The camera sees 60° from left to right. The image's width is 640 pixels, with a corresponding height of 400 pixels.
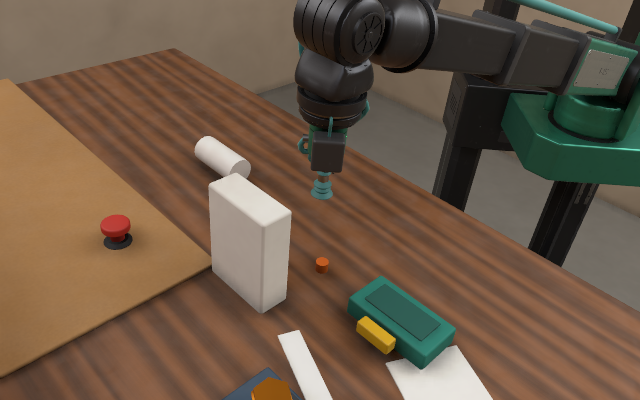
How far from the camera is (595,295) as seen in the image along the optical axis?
0.955m

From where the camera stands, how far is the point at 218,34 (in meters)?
2.787

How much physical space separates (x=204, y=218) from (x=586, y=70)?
70.8 centimetres

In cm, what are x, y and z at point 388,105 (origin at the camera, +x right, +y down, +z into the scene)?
(39.6, -54.7, 319.6)

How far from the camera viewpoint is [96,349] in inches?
30.74

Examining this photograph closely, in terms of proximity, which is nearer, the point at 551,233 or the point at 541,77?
the point at 541,77

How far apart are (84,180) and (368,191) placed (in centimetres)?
57.0

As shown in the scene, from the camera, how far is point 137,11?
2422 millimetres

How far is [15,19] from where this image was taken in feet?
6.860

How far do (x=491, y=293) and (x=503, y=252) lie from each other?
121 millimetres

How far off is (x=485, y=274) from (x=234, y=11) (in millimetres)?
2234

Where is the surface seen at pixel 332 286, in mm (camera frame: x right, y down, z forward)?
(21, 144, 920)

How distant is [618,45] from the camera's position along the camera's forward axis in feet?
3.269

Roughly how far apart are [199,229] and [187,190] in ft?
0.418

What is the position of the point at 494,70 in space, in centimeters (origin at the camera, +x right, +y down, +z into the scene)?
(22.3, -16.5, 70.5)

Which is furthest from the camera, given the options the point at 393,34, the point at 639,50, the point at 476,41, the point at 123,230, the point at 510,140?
the point at 510,140

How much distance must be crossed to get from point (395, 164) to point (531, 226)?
2.251 ft

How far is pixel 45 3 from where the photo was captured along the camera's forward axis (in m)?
2.140

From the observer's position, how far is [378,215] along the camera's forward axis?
3.576 ft

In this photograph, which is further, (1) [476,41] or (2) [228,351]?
(2) [228,351]

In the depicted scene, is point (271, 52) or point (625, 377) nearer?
point (625, 377)

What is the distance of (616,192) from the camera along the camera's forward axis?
8.237ft

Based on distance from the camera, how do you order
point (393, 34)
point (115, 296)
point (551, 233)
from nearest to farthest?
point (393, 34)
point (115, 296)
point (551, 233)
